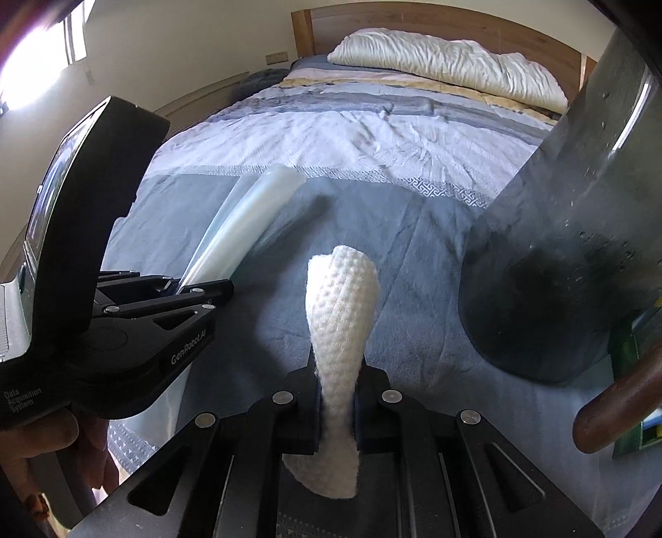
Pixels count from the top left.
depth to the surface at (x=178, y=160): 401 millimetres
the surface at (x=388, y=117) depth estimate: 415 millimetres
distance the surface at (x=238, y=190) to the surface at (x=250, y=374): 217 millimetres
